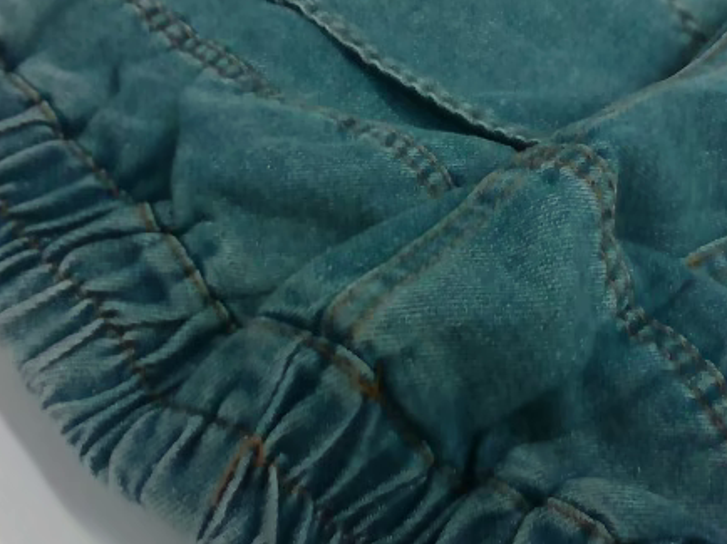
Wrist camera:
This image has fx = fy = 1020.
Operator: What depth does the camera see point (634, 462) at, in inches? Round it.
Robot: Around 9in.
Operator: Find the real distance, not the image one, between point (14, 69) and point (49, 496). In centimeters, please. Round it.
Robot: Around 10cm.
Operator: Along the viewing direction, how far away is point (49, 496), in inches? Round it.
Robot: Around 8in.
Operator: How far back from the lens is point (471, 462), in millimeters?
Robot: Around 221mm.
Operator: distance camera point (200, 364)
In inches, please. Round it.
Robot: Around 9in.
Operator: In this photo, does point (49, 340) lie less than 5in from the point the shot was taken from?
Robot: No.
